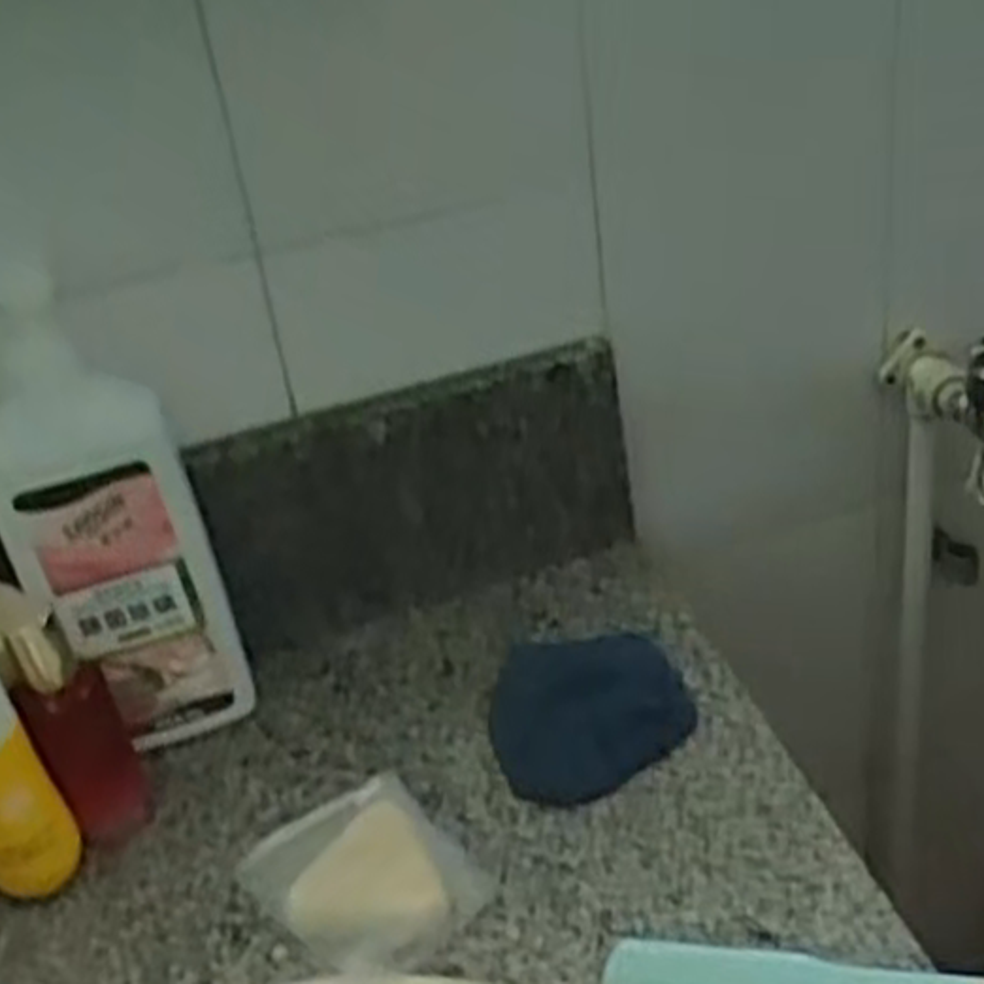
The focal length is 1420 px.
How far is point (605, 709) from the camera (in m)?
0.823
